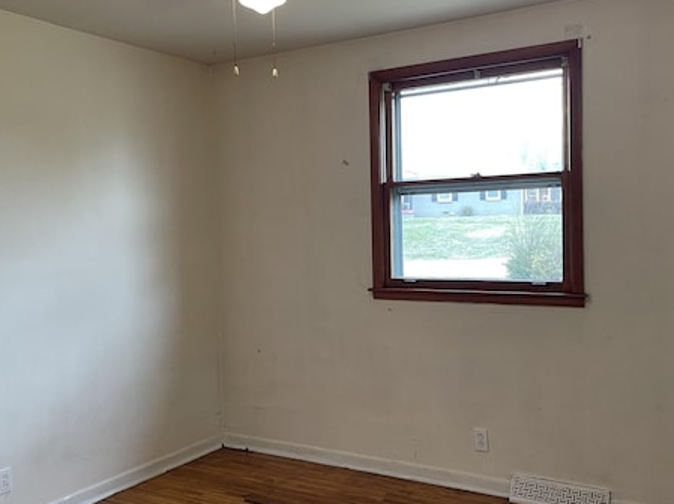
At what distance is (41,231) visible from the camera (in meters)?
3.31

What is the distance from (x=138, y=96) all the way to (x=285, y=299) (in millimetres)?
1486

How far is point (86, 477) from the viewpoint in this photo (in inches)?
139

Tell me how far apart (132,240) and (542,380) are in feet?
7.70

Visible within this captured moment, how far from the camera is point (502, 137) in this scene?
3569 mm

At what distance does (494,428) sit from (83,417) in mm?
2166

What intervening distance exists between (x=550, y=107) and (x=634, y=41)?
0.47 m

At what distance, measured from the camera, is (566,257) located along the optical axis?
3401 mm

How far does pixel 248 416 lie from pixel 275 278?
3.05 feet

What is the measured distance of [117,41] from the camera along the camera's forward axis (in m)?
3.72

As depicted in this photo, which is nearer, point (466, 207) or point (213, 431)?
point (466, 207)

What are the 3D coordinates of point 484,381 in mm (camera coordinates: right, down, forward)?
(772, 684, 3615)

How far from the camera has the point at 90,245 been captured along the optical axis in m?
3.58

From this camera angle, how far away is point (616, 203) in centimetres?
328

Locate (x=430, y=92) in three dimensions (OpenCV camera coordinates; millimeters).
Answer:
(511, -883, 3786)

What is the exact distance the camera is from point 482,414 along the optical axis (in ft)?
11.9

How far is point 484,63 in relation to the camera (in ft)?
11.6

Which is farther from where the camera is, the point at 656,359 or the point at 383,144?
the point at 383,144

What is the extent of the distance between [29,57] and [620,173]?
9.50 ft

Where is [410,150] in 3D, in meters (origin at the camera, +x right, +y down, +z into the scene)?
(0.41, -0.57, 3.85)
